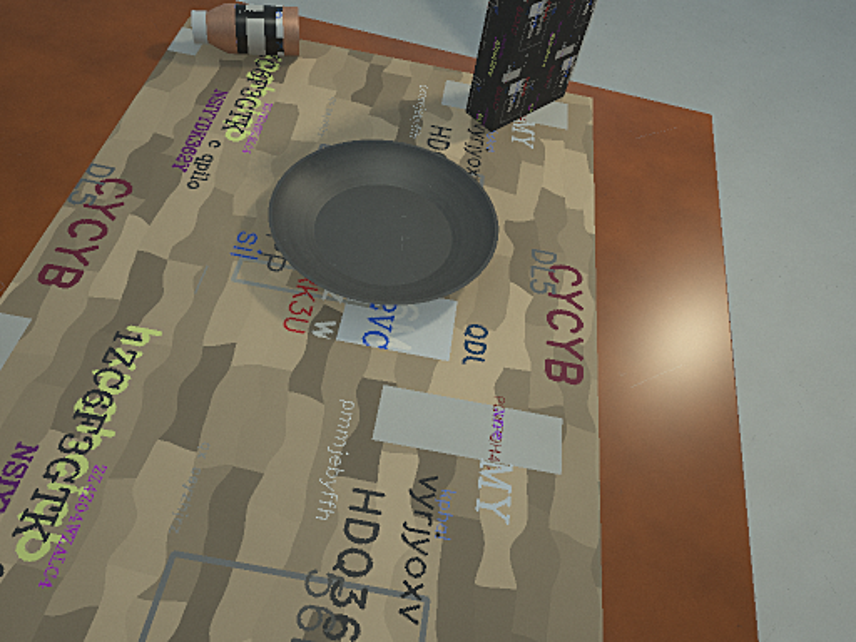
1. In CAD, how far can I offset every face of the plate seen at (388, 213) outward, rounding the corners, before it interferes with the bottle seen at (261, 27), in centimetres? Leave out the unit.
15
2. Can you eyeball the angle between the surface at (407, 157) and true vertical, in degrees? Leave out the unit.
55
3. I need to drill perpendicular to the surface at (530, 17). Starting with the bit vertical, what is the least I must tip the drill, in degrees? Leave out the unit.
90
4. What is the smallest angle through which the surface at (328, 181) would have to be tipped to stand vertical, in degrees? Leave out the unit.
62
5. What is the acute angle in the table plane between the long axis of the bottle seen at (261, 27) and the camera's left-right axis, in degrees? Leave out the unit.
8
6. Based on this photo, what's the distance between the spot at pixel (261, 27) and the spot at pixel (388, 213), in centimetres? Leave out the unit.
24
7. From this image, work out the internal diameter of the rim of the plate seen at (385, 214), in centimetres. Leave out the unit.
18
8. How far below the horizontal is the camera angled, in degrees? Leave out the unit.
53
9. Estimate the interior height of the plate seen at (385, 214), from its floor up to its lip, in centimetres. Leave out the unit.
2
